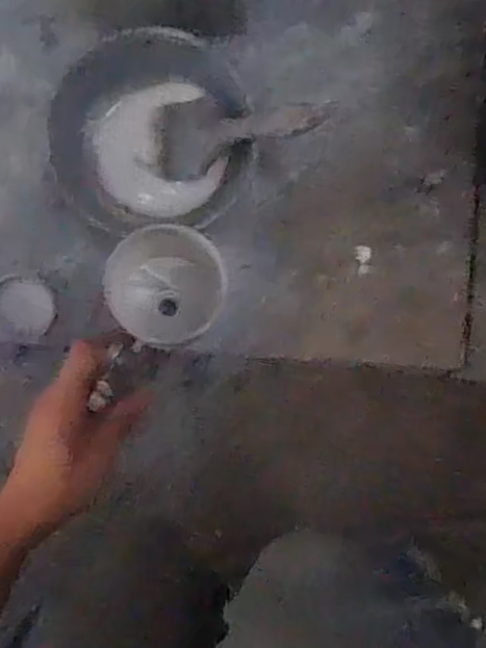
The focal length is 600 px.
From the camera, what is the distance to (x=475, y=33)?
583mm

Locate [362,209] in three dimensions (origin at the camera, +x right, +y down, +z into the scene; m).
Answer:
(0.117, -0.111, 0.584)

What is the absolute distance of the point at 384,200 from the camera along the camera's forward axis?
58.3cm

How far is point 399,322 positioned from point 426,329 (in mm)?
26

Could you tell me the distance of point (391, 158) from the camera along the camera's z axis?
58.2cm

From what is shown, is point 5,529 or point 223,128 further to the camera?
point 223,128

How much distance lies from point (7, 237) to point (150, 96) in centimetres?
18.7

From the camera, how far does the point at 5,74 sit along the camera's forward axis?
57.1 centimetres

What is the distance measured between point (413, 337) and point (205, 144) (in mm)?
269

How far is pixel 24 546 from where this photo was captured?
389mm

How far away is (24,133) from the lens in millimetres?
569

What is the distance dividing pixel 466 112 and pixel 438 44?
72 mm

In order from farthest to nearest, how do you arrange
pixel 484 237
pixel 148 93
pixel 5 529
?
1. pixel 484 237
2. pixel 148 93
3. pixel 5 529

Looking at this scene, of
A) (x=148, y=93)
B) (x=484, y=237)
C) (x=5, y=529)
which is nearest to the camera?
(x=5, y=529)

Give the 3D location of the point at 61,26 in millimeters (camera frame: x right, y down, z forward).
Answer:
(-167, -276, 562)

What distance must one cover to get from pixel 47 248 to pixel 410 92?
0.377 m

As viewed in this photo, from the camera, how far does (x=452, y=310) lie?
1.888 feet

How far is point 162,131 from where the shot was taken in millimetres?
539

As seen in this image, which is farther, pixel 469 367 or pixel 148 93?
pixel 469 367

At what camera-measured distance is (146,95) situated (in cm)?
53.6

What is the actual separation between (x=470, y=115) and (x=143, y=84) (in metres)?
0.313

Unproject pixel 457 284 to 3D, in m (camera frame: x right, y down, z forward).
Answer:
(0.207, -0.038, 0.577)

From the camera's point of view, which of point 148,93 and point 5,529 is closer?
point 5,529
